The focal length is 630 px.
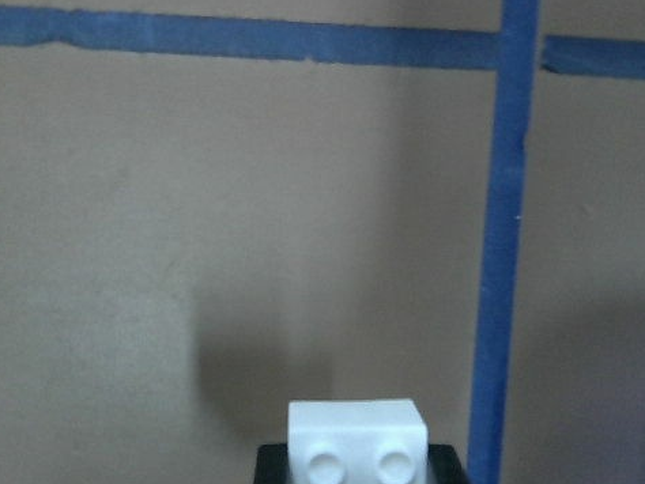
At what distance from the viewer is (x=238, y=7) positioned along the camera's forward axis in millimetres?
167

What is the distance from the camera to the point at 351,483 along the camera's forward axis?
13.6cm

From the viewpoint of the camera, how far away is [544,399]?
181mm

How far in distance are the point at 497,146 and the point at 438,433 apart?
8.3cm

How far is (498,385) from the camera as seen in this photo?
0.590 ft

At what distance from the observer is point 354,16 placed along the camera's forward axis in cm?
16.9

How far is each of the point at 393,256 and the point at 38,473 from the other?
0.12 m

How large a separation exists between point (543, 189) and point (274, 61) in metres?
0.08

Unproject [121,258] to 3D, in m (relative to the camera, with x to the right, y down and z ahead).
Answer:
(-0.055, 0.005, 0.171)

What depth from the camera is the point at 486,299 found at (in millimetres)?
178

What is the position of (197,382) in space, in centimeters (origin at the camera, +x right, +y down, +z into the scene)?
(-3.5, 3.9, 17.6)

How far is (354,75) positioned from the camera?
0.559ft

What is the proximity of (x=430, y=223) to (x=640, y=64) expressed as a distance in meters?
0.07

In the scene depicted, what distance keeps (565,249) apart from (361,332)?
0.06 metres

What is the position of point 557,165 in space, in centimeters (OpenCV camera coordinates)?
(6.5, -2.1, 17.6)

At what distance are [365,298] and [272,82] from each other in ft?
0.21

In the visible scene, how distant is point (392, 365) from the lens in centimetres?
17.8

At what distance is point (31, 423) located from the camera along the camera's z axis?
0.571 feet
